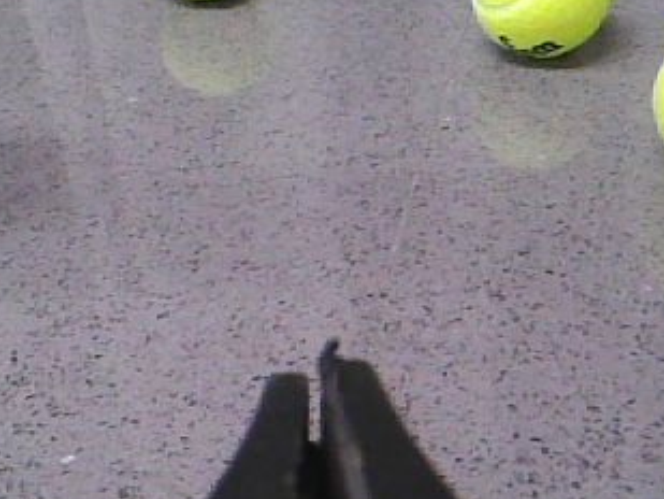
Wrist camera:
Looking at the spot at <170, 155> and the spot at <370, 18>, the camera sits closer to the spot at <170, 155>.
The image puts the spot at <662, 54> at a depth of 52.9 centimetres.
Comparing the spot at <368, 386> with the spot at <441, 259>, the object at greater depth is the spot at <441, 259>.
